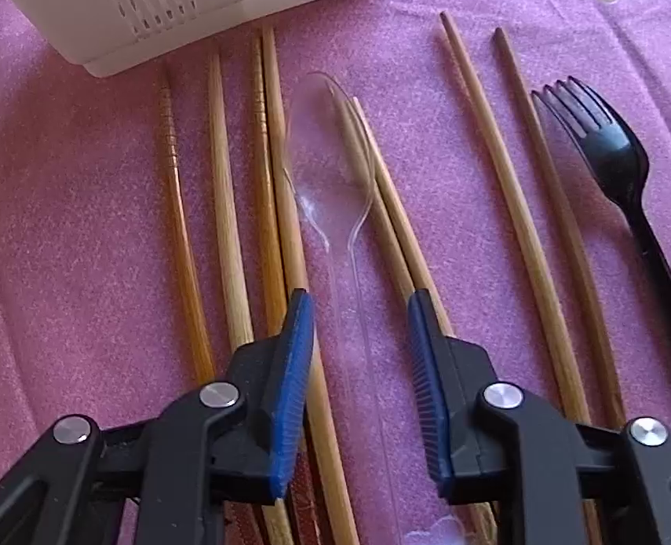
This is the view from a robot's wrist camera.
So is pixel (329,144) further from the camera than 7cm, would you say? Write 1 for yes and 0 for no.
1

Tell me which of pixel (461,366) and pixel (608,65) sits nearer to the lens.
Pixel (461,366)

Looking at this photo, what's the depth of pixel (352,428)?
About 15cm

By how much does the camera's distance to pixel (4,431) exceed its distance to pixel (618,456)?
About 8cm

